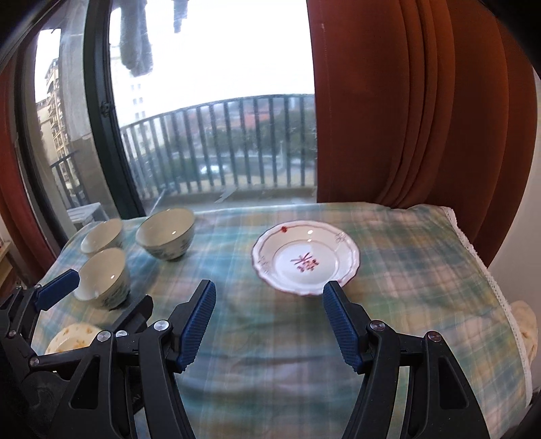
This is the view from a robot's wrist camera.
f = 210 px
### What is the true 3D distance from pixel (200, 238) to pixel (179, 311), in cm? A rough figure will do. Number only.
36

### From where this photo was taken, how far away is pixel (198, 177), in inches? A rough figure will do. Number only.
25

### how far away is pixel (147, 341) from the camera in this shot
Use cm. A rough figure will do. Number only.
6

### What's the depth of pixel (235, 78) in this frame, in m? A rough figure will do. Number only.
0.45

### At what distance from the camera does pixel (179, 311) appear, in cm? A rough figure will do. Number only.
8

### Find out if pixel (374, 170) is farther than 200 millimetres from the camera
yes

